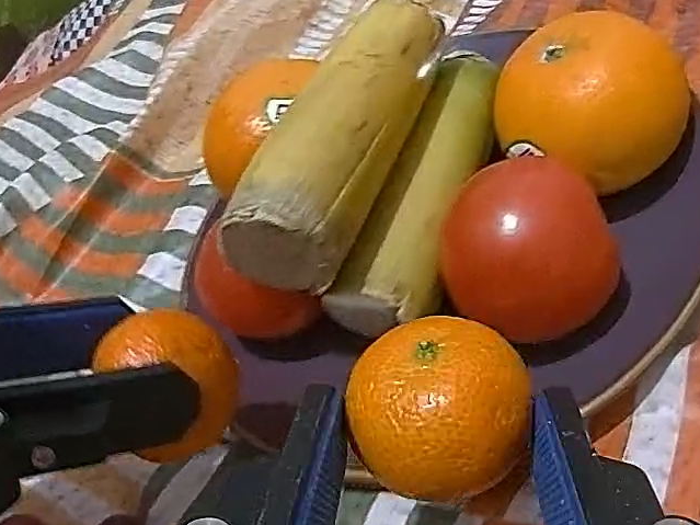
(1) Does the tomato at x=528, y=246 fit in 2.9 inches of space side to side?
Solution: Yes.
